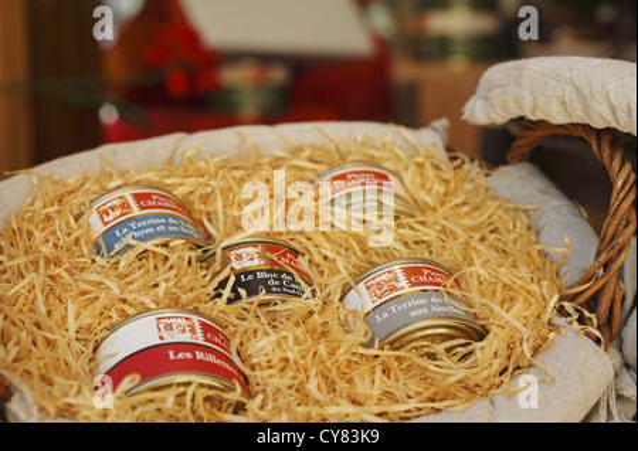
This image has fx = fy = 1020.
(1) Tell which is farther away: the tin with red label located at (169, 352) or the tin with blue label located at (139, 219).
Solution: The tin with blue label sits farther back.
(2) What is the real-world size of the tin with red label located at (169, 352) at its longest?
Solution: It's about 7.0 cm long.
